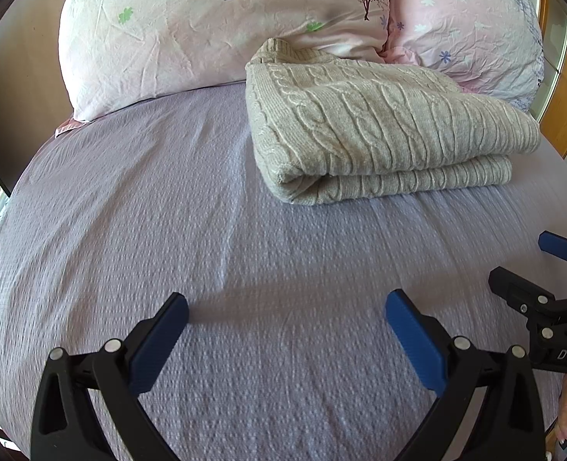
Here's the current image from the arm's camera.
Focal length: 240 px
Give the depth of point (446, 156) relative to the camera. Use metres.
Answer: 0.127
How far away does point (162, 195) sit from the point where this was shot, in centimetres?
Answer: 15.4
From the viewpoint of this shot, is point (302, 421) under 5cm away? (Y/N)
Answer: N
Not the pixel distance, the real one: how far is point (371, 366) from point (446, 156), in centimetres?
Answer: 13.7
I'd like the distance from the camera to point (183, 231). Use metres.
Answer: 0.135
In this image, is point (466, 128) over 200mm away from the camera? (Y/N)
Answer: N
